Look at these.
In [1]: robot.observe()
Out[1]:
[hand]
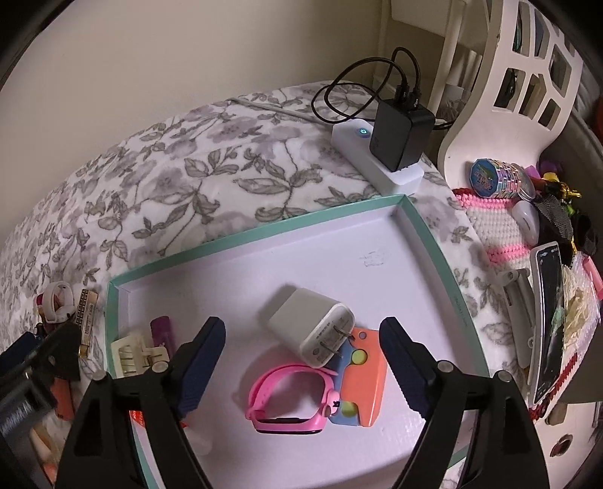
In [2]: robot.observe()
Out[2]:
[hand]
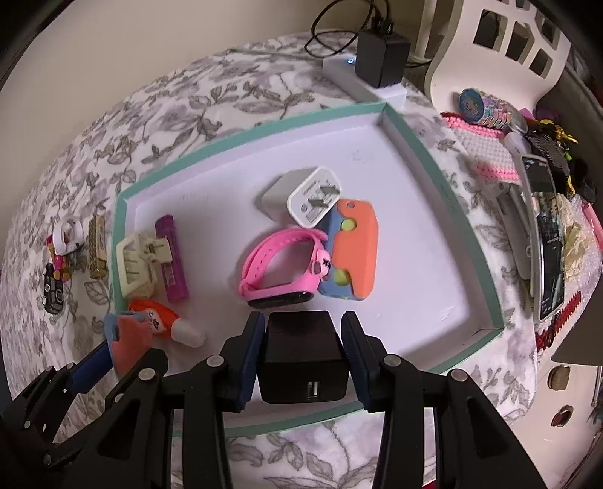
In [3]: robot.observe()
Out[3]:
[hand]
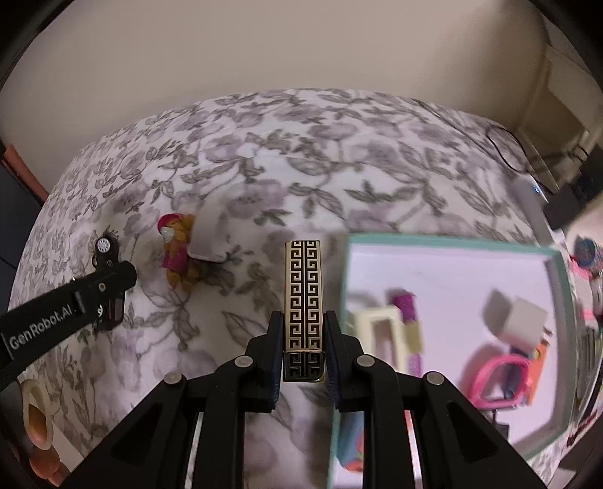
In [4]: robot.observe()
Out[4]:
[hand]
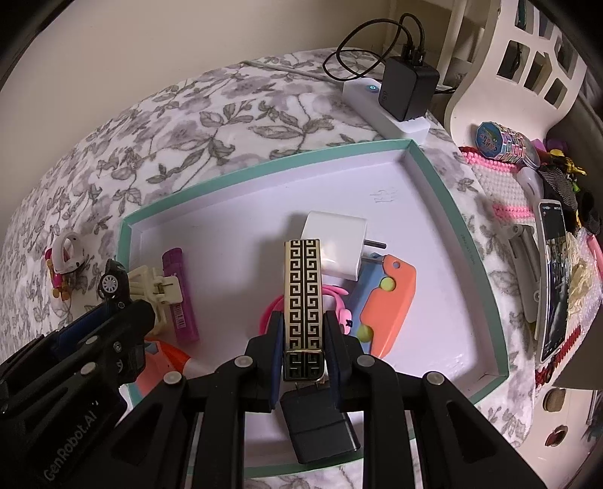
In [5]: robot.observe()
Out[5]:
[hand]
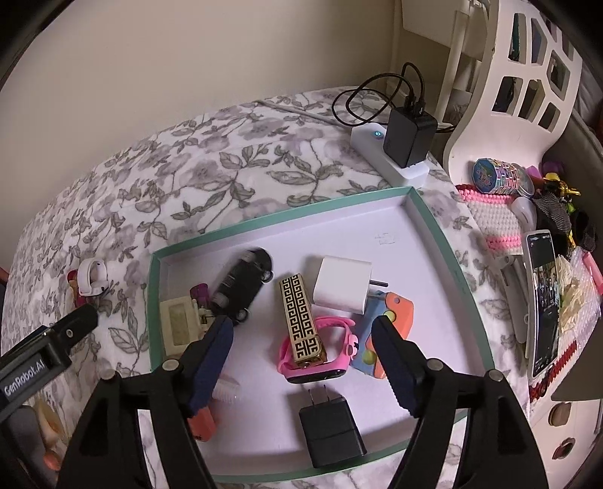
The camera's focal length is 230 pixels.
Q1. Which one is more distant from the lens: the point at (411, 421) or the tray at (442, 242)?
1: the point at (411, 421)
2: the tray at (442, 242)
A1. 2

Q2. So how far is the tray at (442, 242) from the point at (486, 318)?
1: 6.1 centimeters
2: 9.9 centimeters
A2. 2

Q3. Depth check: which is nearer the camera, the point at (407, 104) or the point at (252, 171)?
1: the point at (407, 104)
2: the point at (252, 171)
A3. 1

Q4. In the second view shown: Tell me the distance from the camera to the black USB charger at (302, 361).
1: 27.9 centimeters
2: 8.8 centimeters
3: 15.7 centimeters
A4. 2

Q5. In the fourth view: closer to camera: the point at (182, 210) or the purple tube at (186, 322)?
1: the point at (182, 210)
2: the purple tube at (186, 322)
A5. 2

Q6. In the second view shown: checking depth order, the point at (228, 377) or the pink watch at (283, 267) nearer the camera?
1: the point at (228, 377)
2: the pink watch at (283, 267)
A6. 1

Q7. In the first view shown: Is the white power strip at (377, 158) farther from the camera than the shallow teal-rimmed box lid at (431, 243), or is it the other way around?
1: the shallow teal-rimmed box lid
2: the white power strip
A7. 2

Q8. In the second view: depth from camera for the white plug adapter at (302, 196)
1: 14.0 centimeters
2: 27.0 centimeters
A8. 1

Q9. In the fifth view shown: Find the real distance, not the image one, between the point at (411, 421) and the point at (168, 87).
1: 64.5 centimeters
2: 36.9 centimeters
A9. 1

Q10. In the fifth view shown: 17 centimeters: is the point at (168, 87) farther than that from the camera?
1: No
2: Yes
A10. 2

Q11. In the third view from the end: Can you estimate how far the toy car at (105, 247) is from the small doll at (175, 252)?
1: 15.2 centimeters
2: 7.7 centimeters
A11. 2

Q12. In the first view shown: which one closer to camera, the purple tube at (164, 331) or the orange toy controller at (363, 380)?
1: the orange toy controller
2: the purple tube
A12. 1

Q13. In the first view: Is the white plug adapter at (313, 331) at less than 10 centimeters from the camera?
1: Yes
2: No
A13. 2

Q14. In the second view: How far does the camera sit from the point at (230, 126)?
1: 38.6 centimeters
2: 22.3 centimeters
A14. 2

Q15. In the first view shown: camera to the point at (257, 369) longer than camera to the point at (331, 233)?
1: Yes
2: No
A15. 2

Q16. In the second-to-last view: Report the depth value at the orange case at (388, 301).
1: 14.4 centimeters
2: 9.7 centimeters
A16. 1

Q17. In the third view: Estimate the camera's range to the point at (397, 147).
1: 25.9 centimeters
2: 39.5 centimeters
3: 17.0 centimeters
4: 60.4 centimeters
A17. 1

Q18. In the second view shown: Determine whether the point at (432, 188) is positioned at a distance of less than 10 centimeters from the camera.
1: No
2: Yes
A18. 1

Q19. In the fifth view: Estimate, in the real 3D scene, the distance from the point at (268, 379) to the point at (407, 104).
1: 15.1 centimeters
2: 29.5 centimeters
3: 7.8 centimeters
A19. 2

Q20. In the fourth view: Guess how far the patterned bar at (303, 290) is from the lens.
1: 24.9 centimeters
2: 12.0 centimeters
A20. 2

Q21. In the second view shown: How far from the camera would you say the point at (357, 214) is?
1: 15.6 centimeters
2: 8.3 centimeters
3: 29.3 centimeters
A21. 1

